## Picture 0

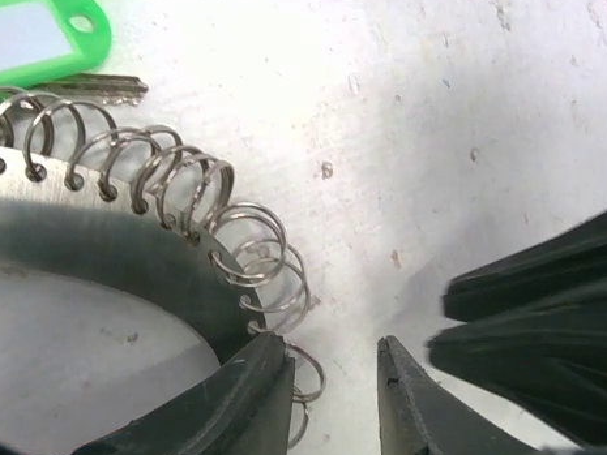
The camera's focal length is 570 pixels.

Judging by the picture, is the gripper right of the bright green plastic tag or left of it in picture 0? right
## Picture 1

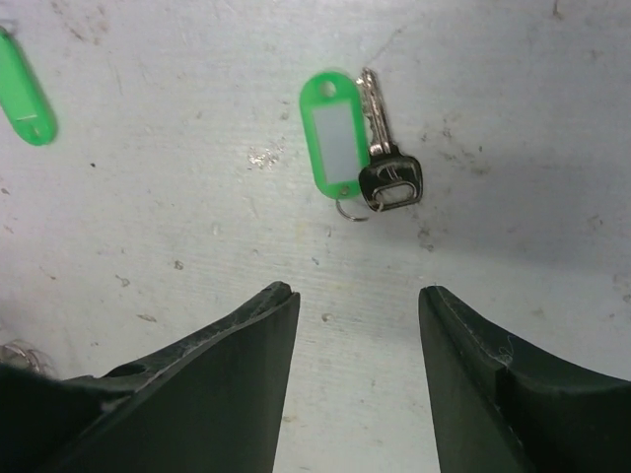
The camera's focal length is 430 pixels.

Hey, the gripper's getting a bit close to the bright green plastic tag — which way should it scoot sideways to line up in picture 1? left
